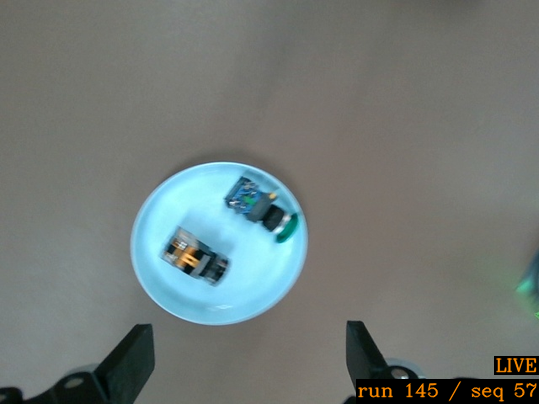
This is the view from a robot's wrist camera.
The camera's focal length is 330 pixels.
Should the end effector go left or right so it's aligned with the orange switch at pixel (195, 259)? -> Left
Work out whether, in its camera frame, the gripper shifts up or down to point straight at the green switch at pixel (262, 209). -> Up
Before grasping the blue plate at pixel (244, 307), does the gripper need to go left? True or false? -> True
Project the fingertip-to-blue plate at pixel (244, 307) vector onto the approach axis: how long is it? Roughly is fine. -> Approximately 216 mm
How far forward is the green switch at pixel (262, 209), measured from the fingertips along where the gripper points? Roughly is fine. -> Approximately 179 mm
